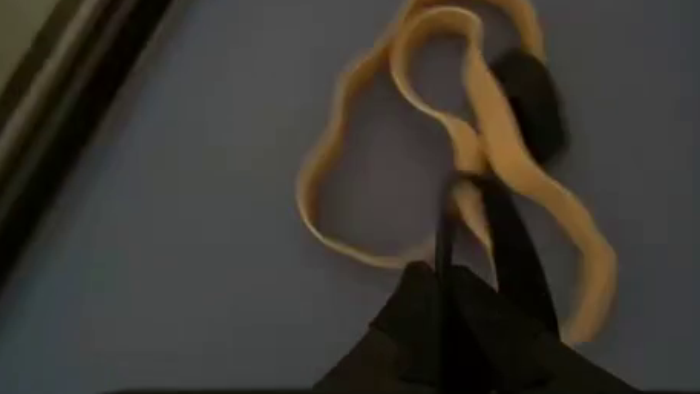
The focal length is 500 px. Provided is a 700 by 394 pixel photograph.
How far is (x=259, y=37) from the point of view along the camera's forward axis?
0.247m

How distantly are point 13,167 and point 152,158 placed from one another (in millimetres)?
61

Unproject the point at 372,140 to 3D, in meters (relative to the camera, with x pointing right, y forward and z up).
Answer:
(0.011, 0.220, 0.025)

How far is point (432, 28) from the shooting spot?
0.219 metres

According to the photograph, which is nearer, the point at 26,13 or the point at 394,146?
the point at 394,146

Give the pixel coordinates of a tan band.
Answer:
[466, 149]

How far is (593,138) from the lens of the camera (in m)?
0.201

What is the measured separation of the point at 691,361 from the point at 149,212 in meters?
0.237

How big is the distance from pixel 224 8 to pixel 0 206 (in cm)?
13.7

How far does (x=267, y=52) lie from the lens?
244 mm

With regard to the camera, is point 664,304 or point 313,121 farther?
point 313,121

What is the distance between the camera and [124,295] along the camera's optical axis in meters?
0.232

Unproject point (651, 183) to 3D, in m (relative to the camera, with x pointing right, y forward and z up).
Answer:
(0.124, 0.191, 0.006)

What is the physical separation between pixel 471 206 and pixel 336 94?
0.076m

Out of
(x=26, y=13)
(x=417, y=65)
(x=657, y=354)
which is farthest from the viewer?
(x=26, y=13)

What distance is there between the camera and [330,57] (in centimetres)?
23.6

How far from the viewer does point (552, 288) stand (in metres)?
0.191

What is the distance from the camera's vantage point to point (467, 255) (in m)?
0.200
